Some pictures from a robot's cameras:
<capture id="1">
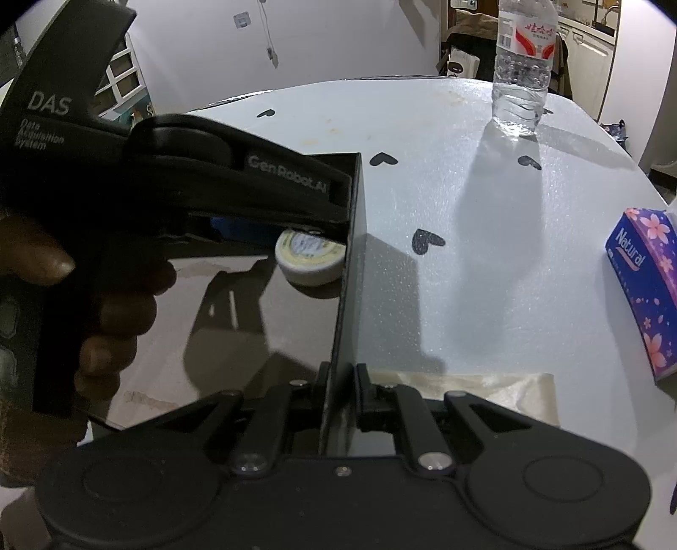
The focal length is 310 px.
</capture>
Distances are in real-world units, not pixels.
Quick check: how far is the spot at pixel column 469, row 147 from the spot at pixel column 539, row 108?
11.6 cm
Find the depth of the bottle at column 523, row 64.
23.1 cm
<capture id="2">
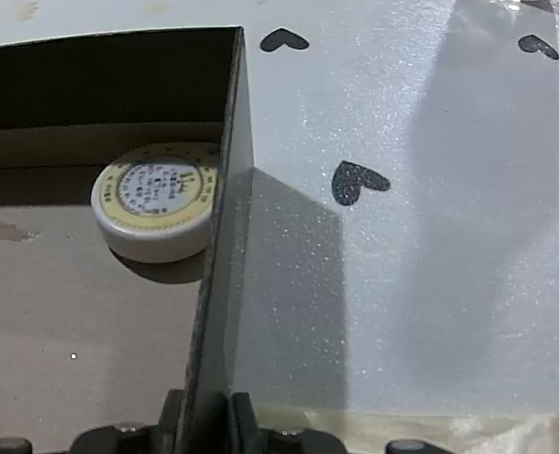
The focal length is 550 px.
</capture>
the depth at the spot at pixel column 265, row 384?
17.2 cm
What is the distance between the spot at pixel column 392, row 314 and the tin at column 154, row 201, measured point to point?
9.4 cm
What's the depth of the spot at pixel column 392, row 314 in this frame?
18.8 cm
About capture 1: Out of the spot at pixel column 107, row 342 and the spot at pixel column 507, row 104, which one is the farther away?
The spot at pixel column 507, row 104
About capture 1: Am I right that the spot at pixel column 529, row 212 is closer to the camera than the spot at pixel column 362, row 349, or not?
No
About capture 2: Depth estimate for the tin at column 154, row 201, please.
19.7 cm
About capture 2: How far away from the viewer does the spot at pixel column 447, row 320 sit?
18.7 cm
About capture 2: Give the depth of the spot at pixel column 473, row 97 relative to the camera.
26.6 cm
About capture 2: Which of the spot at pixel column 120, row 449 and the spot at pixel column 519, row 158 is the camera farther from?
The spot at pixel column 519, row 158
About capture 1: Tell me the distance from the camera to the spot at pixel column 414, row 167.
27.3 cm
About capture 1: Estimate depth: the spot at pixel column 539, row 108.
27.0 cm
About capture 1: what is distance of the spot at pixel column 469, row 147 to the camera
29.0 cm
